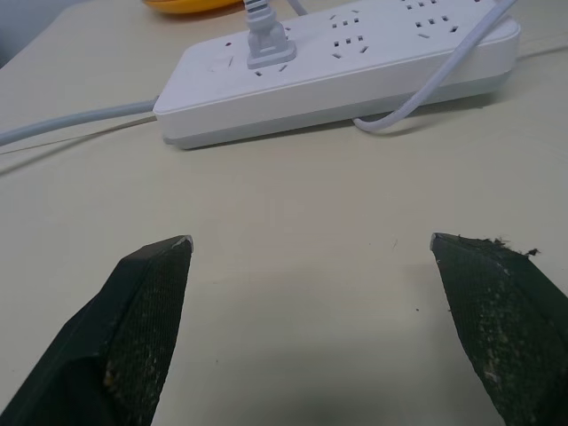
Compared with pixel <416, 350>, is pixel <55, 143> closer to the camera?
nope
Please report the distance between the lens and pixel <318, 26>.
0.220 m
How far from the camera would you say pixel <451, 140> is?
0.171 m
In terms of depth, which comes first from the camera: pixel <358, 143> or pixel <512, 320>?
pixel <512, 320>
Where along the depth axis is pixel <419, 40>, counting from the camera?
0.178 m
